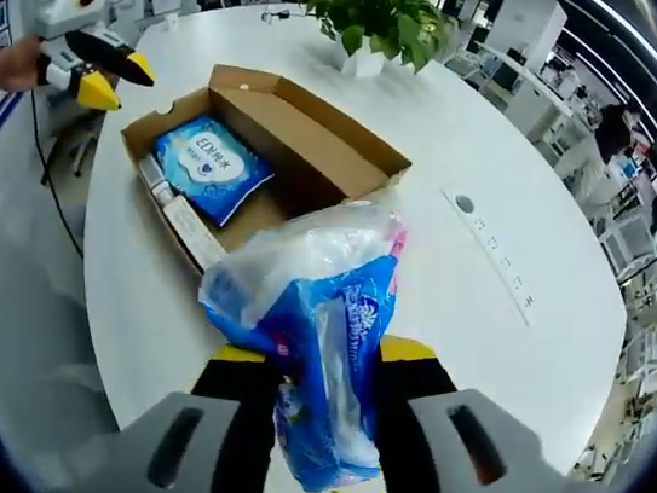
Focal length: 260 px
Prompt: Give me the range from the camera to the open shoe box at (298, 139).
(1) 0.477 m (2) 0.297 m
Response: (2)

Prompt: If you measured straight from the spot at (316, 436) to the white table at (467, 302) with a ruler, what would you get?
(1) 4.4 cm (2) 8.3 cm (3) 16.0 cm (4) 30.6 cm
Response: (4)

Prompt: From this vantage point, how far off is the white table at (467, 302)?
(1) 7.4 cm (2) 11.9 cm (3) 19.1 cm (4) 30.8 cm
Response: (4)

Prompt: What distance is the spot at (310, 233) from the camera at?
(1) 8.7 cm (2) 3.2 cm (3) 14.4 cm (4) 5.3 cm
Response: (1)

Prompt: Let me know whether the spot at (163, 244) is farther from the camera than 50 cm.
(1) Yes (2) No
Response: (2)

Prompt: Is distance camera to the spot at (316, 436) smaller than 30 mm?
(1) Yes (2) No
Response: (2)

